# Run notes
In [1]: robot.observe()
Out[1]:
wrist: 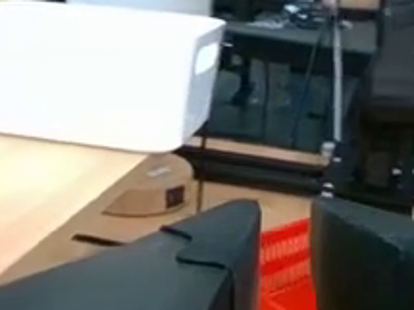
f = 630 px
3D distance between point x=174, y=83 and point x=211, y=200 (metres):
0.431
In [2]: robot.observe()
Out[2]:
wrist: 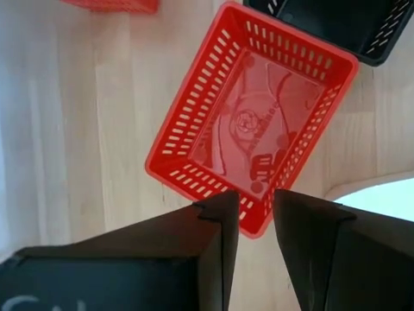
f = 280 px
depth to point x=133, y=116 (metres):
0.323
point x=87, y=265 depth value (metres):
0.037
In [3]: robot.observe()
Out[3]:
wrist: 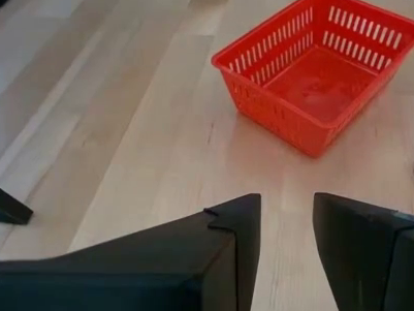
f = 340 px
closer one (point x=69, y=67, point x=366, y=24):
point x=366, y=24
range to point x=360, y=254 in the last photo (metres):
0.066
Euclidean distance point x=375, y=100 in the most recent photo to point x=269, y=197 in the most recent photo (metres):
0.161
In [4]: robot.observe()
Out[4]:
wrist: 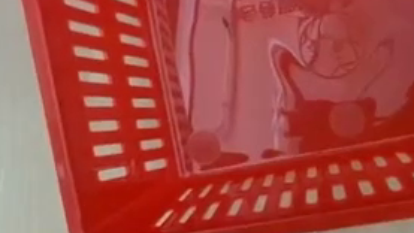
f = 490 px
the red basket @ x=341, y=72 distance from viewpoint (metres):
0.171
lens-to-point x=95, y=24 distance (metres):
0.153
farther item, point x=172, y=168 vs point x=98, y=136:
point x=172, y=168
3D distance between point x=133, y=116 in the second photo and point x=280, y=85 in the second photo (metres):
0.166
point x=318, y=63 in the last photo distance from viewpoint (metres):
0.173
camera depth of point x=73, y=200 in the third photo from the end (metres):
0.337
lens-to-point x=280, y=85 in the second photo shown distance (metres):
0.276
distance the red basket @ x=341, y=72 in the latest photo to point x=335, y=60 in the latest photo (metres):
0.005
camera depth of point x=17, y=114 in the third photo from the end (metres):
0.366
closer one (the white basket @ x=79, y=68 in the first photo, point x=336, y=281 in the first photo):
point x=336, y=281 in the first photo
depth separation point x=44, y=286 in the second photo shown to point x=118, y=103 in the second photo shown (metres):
0.291
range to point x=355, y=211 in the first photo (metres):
0.095
